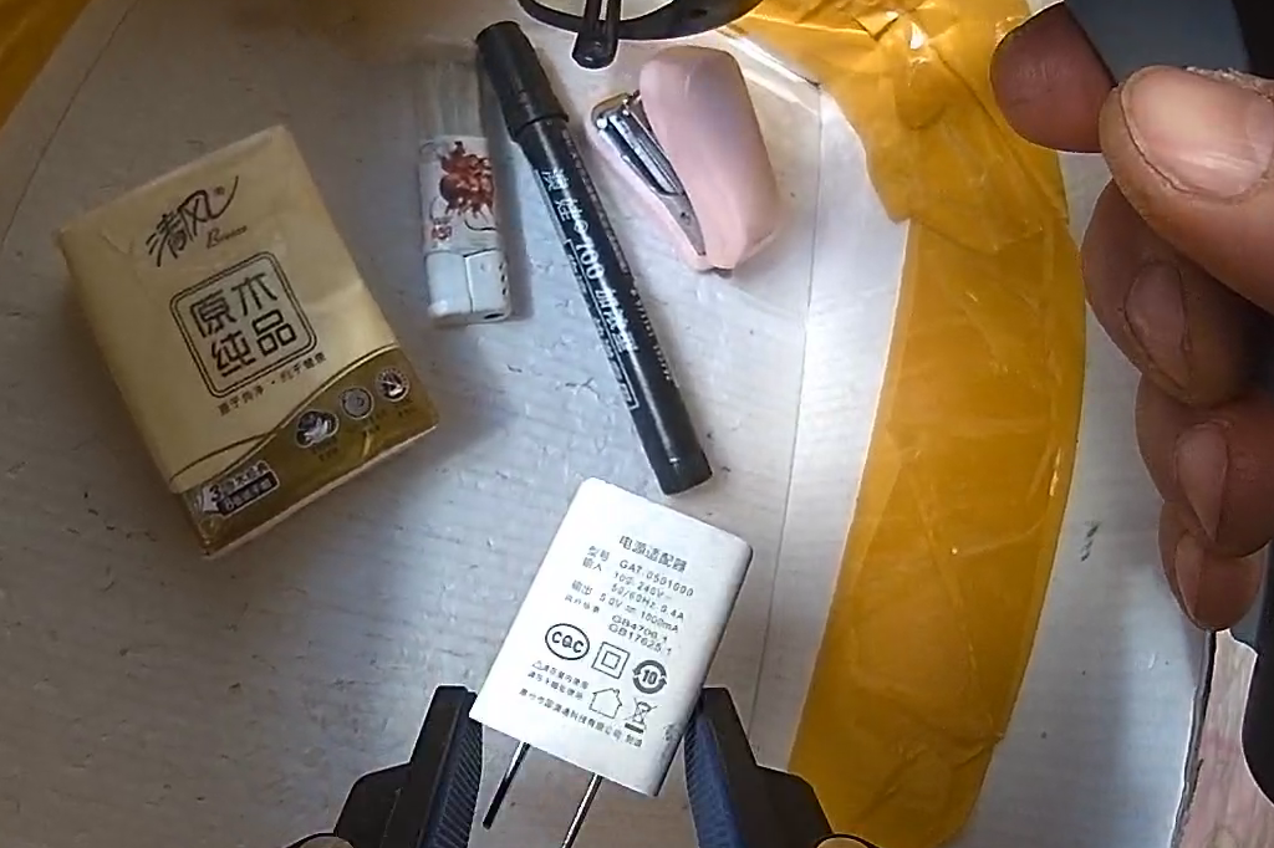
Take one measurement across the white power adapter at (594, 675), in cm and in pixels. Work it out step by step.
True size ≈ 3.0 cm
Endpoints: (505, 639), (690, 714)
Apparent size = √((690 − 505)² + (714 − 639)²) = 200 px
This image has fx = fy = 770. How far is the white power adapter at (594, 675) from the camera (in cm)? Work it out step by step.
Distance from the camera = focal length × true size / apparent size = 770 × 3.0 / 200 = 11.6 cm
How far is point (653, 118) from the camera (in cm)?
17.3
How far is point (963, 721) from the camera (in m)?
0.141
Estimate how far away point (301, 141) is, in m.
0.161
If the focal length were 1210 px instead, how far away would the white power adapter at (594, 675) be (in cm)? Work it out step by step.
Distance from the camera = focal length × true size / apparent size = 1210 × 3.0 / 200 = 18.1 cm
